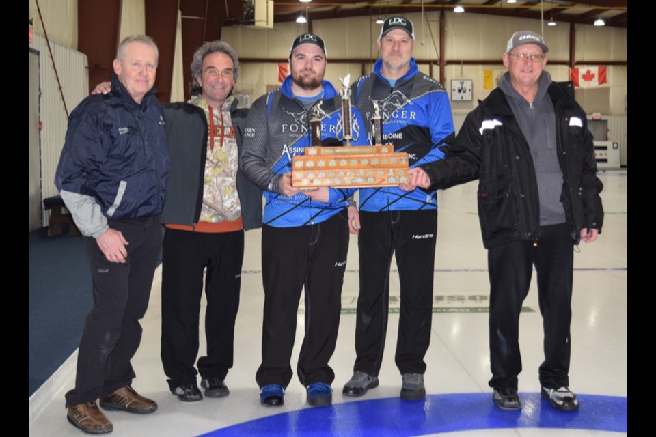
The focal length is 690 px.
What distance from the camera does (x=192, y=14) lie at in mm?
16188

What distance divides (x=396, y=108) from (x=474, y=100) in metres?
26.0

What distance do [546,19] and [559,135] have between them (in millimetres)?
27784

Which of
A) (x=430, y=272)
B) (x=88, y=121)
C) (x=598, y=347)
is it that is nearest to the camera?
(x=88, y=121)

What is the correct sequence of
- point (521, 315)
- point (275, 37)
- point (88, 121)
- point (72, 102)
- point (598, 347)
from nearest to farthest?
point (88, 121) < point (598, 347) < point (521, 315) < point (72, 102) < point (275, 37)

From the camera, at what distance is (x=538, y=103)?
128 inches

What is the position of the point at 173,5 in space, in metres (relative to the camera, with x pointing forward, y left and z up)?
(12.97, 2.90, 3.99)

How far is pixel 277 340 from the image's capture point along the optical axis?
3.38 meters

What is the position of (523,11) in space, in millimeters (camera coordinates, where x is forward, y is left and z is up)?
(28500, -8035, 8542)

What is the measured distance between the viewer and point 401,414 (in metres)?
3.22

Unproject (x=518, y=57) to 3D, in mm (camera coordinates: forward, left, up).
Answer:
(3164, -873, 736)

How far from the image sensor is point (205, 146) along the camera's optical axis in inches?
132

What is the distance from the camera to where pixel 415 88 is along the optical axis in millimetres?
3377

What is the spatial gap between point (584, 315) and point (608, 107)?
26684mm

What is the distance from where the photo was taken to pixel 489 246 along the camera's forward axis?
329 cm

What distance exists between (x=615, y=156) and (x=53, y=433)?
29.1 metres

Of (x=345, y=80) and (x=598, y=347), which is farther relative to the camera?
(x=598, y=347)

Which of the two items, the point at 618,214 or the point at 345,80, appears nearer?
the point at 345,80

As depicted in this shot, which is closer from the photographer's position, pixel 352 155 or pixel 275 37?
pixel 352 155

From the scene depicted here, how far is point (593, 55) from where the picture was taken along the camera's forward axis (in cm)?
2875

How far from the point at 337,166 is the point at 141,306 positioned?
3.75 feet

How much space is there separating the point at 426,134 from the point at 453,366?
1393 mm

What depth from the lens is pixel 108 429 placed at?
10.0ft
